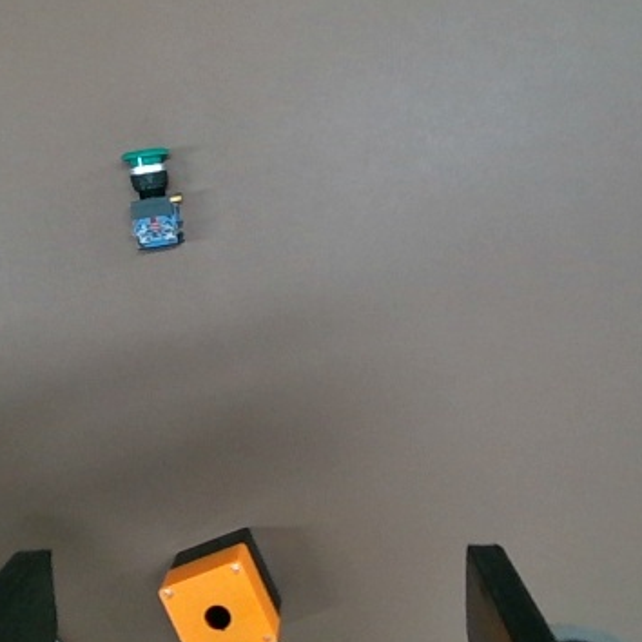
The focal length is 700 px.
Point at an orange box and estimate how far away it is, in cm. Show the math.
Position in the image: (216, 597)
Edge pixels: (170, 622), (273, 581)
Size in the image = sqrt((273 - 170)^2 + (622 - 581)^2) = 111 px
Physical size: about 9.0 cm
Depth = focal length * physical size / size in the image = 700 * 9.0 / 111 = 56.8 cm
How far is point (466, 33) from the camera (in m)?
0.552
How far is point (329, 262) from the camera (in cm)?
58.2
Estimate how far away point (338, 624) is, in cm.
62.5
